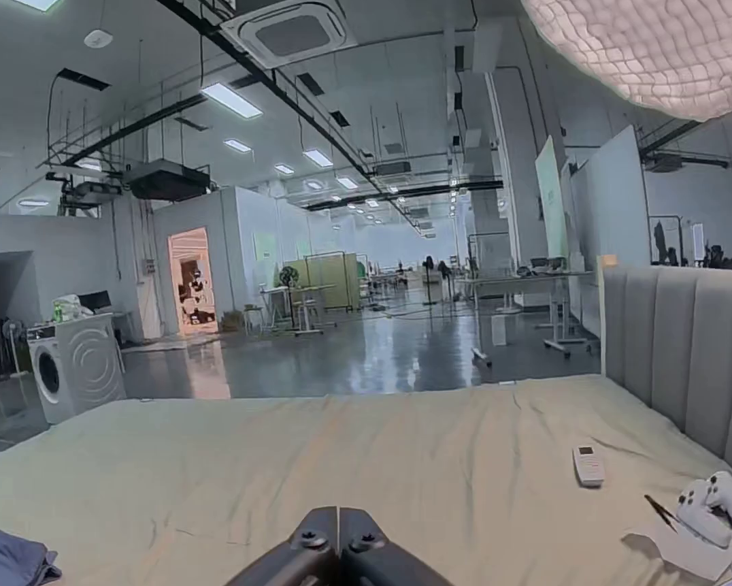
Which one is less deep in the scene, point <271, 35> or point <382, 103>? point <271, 35>
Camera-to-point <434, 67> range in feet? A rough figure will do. 22
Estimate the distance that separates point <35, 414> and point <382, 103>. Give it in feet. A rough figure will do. 26
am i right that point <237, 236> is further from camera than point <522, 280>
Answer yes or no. Yes
